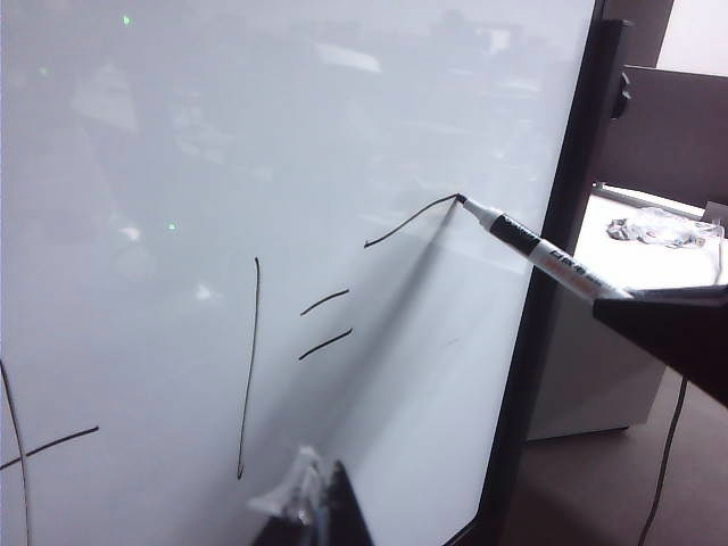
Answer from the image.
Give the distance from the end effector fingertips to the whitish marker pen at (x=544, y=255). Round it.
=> 22 centimeters
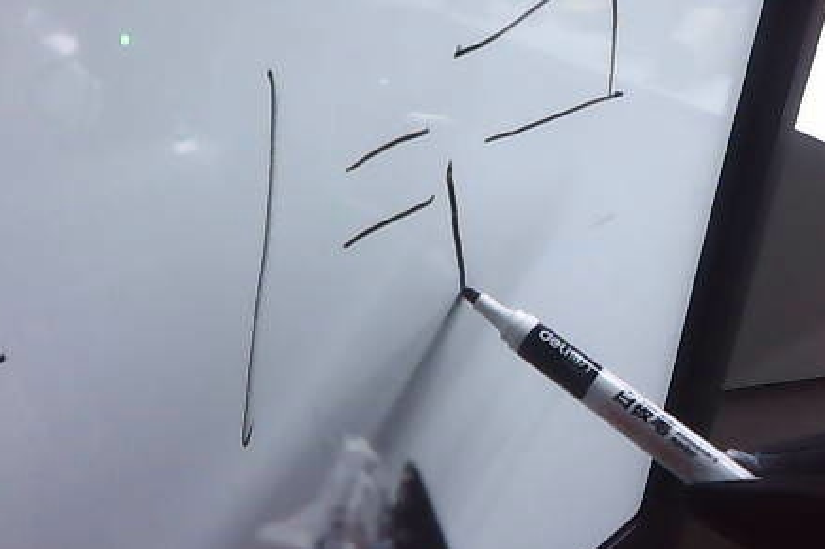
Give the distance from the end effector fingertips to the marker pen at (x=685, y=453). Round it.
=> 22 centimeters
